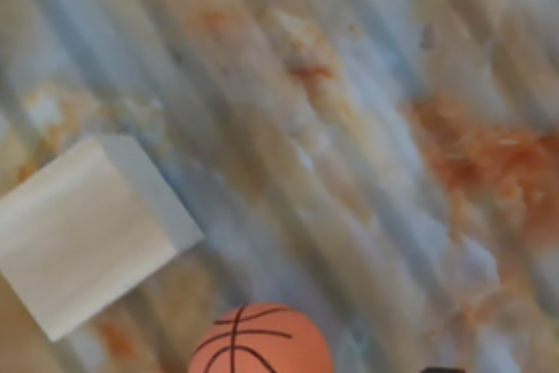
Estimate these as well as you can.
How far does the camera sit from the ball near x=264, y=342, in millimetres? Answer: 351 mm
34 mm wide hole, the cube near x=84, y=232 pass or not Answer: No
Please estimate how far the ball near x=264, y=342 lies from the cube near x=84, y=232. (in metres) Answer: 0.084 m
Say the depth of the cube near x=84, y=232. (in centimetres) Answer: 34.5 cm
